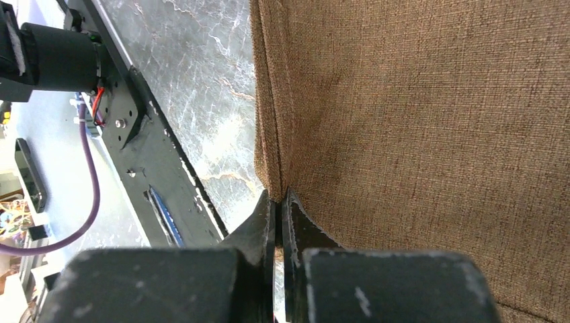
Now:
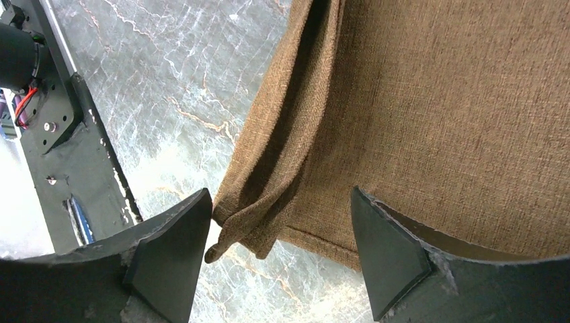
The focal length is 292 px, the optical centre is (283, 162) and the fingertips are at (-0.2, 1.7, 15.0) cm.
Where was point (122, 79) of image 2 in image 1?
[173, 66]
